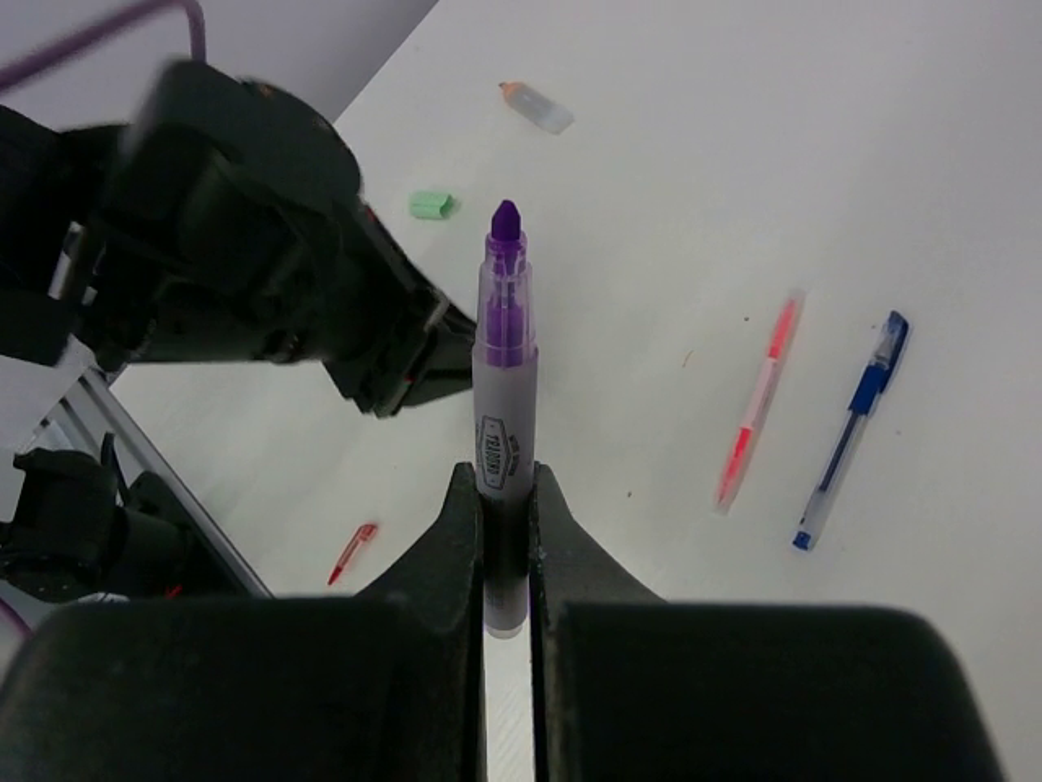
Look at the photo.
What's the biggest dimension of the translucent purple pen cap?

2.6 centimetres

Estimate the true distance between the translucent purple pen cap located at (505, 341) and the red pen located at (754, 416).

31.3 centimetres

